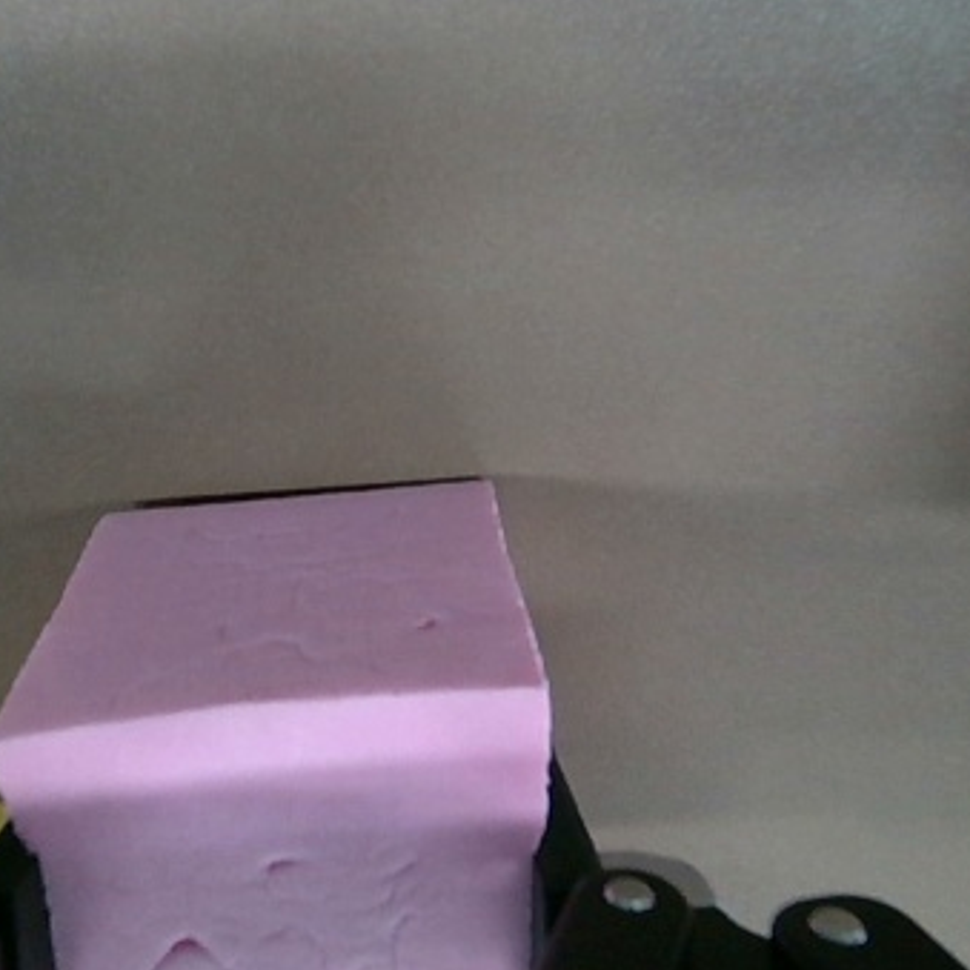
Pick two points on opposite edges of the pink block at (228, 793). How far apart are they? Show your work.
Actual size ~ 5.8 cm
Edge pixels: (12, 813), (548, 766)
Apparent size = sqrt((548 - 12)**2 + (813 - 766)**2) = 538 px
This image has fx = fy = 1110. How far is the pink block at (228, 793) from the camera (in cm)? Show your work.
Distance from the camera = focal length * actual size / apparent size = 1110 * 5.8 / 538 = 12.0 cm
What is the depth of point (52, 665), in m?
0.131
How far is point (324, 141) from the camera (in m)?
0.160
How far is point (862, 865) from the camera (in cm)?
19.4
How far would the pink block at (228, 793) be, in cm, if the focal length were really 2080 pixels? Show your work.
Distance from the camera = focal length * actual size / apparent size = 2080 * 5.8 / 538 = 22.4 cm
